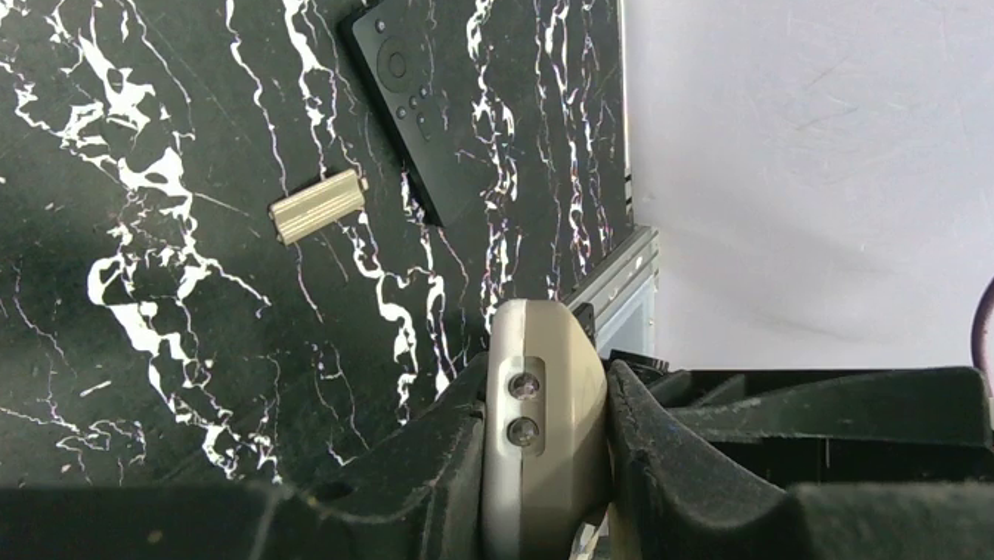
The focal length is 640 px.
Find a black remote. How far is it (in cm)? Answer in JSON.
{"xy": [387, 50], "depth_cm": 37.2}
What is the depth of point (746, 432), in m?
0.19
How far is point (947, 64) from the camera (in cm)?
58.8
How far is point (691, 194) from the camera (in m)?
0.78
